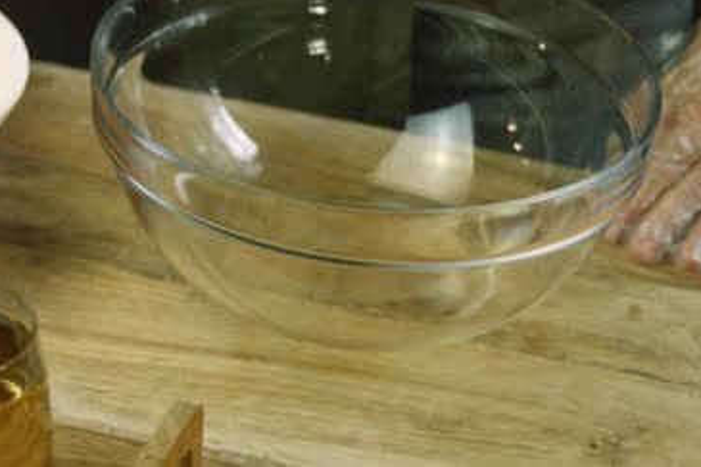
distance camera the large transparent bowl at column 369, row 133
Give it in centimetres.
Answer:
111.3 cm
